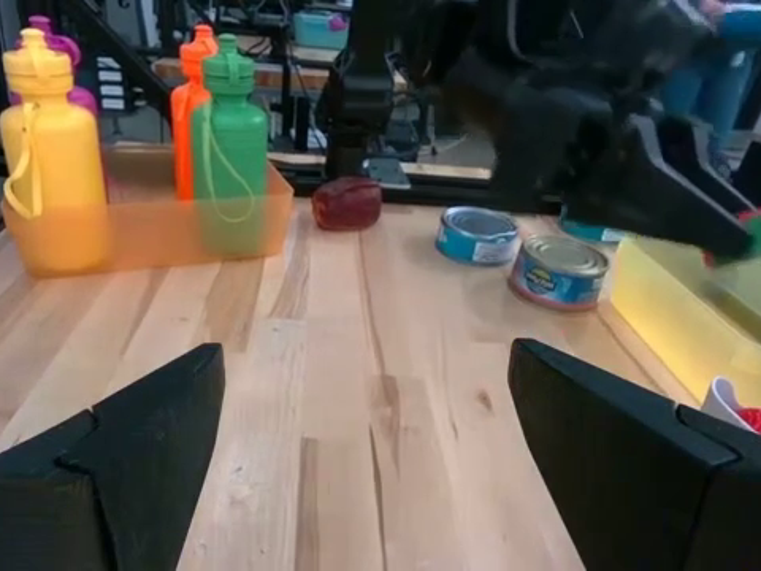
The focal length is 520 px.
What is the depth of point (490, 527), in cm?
27.6
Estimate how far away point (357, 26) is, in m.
0.554
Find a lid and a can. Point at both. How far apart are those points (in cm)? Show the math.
Lid: at (229, 68), depth ≈ 45.2 cm
Can: at (476, 240), depth ≈ 53.2 cm
Gap in the image plane ≈ 28.0 cm
Depth gap = 53.2 − 45.2 = 8.0 cm
Distance = √(gap in the image plane² + depth gap²) = √(28.0² + 8.0²) = 29.1 cm
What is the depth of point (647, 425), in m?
0.068
